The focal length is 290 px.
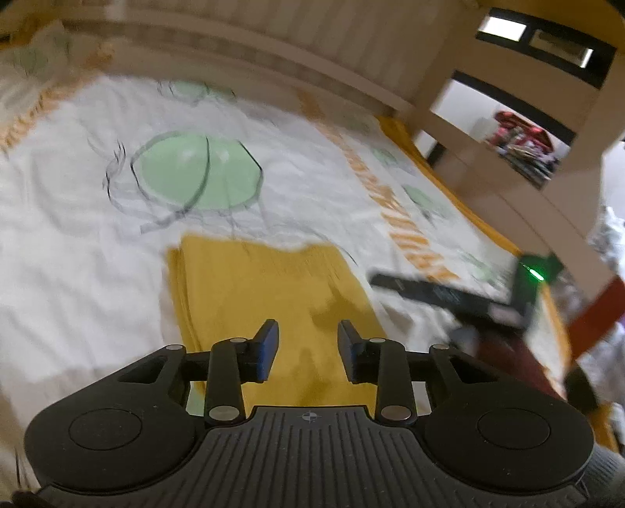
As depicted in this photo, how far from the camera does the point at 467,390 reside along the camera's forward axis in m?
0.063

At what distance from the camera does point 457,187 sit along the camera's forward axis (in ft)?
3.481

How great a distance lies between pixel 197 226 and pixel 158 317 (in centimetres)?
14.5

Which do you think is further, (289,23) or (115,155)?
(289,23)

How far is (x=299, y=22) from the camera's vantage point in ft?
2.926

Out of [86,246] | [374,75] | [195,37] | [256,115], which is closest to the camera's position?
[86,246]

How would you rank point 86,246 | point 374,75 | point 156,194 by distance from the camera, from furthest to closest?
1. point 374,75
2. point 156,194
3. point 86,246

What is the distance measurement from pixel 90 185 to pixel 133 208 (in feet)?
0.272

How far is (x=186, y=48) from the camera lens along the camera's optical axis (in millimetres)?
827

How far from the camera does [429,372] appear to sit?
0.086m

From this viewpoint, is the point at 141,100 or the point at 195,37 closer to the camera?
the point at 141,100

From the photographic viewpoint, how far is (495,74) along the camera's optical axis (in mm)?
828

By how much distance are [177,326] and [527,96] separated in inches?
49.53

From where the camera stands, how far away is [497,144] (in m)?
1.277

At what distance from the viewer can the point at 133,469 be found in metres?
0.039

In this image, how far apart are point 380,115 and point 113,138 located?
3.759 feet

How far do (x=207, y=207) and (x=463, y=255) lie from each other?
0.558 m

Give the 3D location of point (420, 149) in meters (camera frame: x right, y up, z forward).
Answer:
(0.526, 0.527, 1.227)

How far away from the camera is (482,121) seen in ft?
4.759

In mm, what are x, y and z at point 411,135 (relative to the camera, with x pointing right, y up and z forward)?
(504, 616, 1266)

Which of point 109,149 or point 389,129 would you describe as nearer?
point 109,149

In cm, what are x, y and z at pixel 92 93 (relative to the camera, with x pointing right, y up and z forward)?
(-51.4, 39.9, 45.8)

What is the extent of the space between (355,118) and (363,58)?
1.075 feet
